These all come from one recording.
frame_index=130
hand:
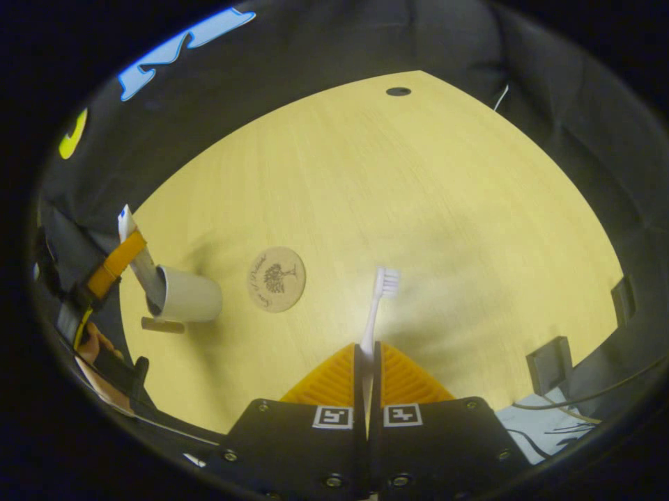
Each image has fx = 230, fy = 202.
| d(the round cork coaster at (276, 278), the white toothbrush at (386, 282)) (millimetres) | 163 |
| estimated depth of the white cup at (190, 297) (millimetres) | 242 |
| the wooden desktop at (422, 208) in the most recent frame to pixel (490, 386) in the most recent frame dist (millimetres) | 247 |
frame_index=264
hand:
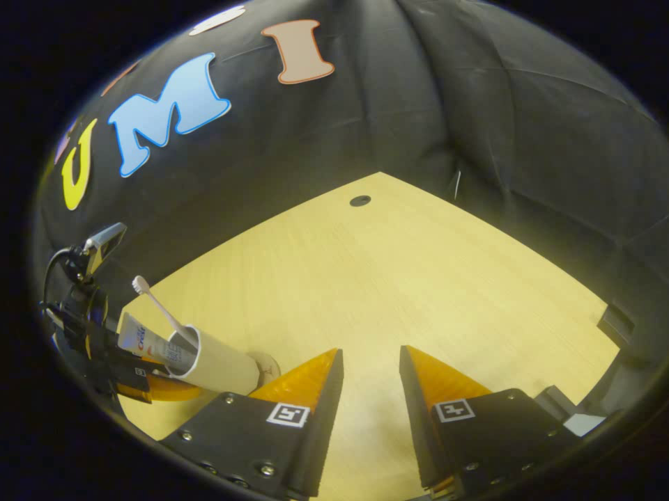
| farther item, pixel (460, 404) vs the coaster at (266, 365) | coaster at (266, 365) |
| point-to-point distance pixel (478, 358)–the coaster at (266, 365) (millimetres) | 279 |
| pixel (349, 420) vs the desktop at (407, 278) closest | pixel (349, 420) |
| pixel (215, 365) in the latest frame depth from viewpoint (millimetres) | 191 |
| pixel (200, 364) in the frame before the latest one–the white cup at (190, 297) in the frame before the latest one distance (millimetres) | 139 |
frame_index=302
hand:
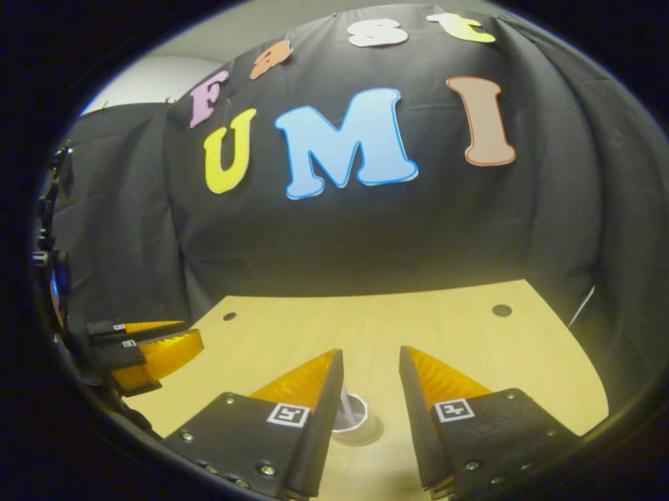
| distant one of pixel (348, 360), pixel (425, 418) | pixel (348, 360) |
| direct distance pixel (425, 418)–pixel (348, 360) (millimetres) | 437 |
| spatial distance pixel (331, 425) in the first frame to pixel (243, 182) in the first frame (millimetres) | 411 |
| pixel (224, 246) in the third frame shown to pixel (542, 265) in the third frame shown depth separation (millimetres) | 351 |
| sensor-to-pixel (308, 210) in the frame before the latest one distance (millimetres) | 632 |
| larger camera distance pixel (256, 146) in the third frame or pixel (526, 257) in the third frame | pixel (256, 146) in the third frame |
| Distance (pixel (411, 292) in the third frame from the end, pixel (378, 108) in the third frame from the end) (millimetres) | 390 |
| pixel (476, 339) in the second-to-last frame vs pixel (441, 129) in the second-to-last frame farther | pixel (441, 129) in the second-to-last frame |
